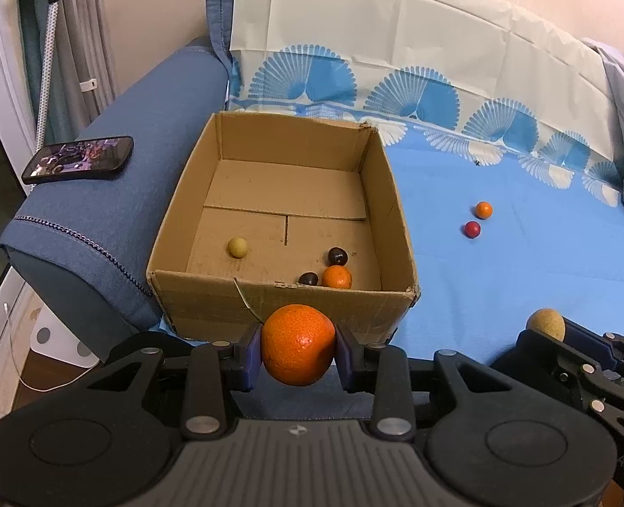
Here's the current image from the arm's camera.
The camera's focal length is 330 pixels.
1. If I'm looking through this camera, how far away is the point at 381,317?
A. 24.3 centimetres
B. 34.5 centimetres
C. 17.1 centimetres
B
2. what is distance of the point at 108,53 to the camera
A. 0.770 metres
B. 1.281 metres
A
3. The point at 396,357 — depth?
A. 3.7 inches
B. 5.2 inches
A
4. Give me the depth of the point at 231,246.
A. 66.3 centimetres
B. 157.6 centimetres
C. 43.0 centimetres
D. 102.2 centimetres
C
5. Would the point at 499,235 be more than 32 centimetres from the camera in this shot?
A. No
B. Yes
B
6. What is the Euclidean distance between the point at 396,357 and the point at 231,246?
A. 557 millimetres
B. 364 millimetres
B
